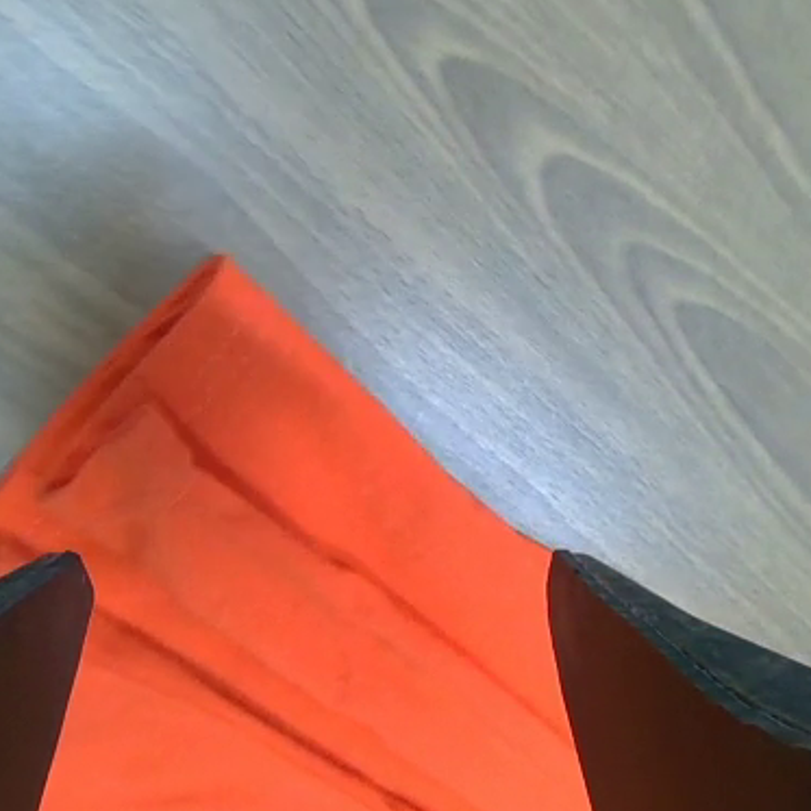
Is the separation between the orange cloth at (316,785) and the tool tip below 200 millimeters?
1) Yes 2) No
1
